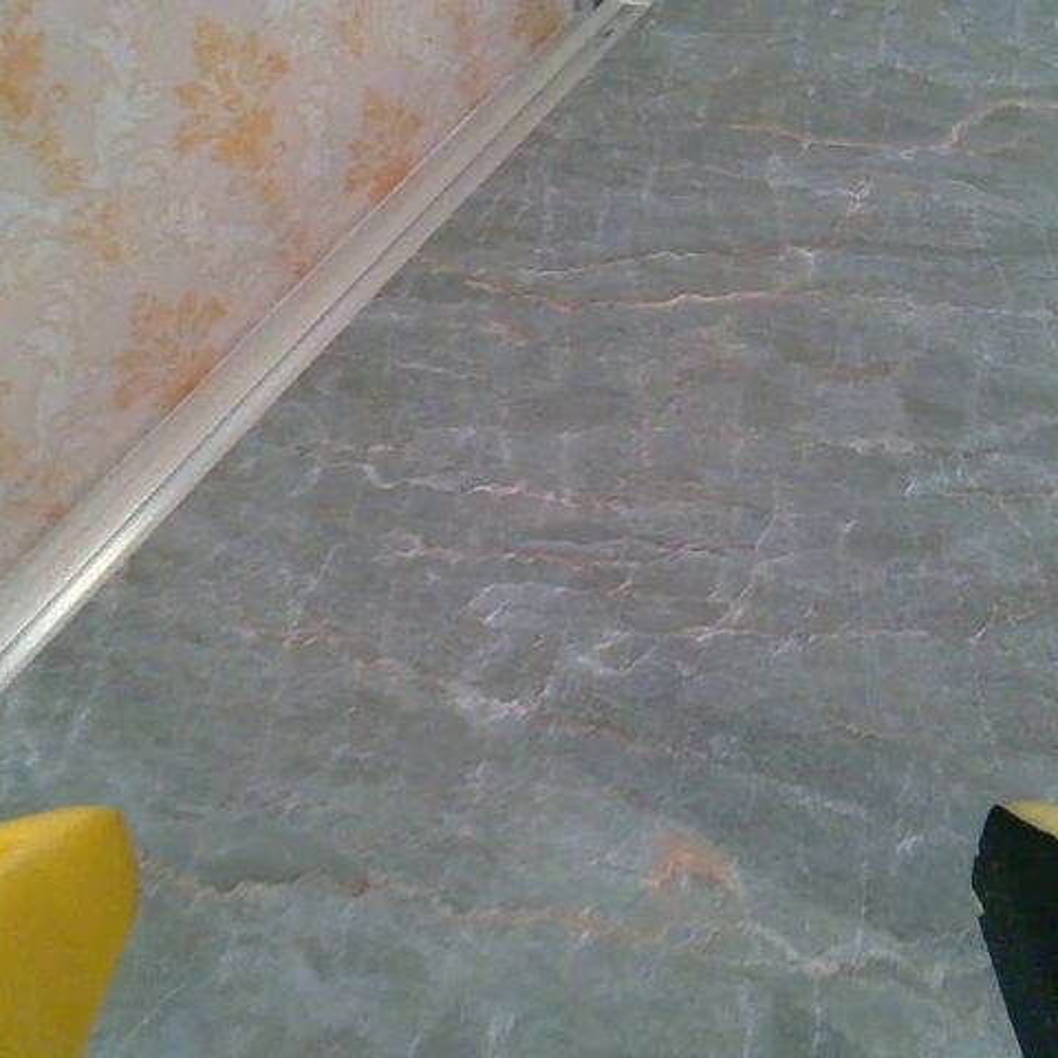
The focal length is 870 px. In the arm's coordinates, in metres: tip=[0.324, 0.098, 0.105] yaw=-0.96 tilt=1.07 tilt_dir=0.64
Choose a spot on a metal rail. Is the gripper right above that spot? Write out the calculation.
Metal rail: pixel (173, 452)
Where the gripper would land: (581, 984)
Gap right in the picture ≈ -0.120 m
Gap up in the picture ≈ 0.146 m
Picture right, in the arm's axes = (cos(yaw), sin(yaw)) = (cos(-0.96), sin(-0.96)) = (0.574, -0.819)
Picture up, in the arm's axes = (-sin(yaw), cos(yaw)) = (0.819, 0.574)
Move = gap right * picture right + gap up * picture up = -0.120 * (0.574, -0.819) + 0.146 * (0.819, 0.574) = (0.051, 0.182) m
Target = tip + move = (0.324, 0.098) + (0.051, 0.182) = (0.375, 0.280) m
Length of the move = sqrt(0.051^2 + 0.182^2) = 0.189 m
Lined up (within 0.02 m)? 0.189 >= 0.02, so no
